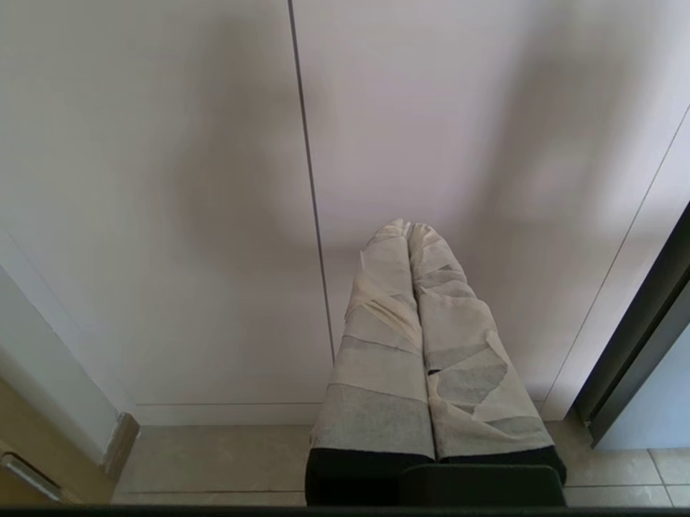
Who is nearer to the camera, the spot at (450,165) or the spot at (493,282)?
The spot at (450,165)

Looking at this photo, what's the depth of the spot at (397,133), in millimetres?
558 mm

Give the depth of the spot at (96,63) relative to the camera. (in millimetres)
502 mm

Can you tell how far the spot at (650,402) is from the camera, in millimetres?
850 mm

Say the depth of the spot at (572,268). (in millimetres)
717 mm

What distance separates the spot at (650,402) from the spot at (397,133), in millimetres?
723 mm

Estimate the distance between the camera and the spot at (519,255). (in millimetres)
698 mm

How far are the spot at (493,282) and the spot at (519,255) from each other, in millimetres?
66 mm

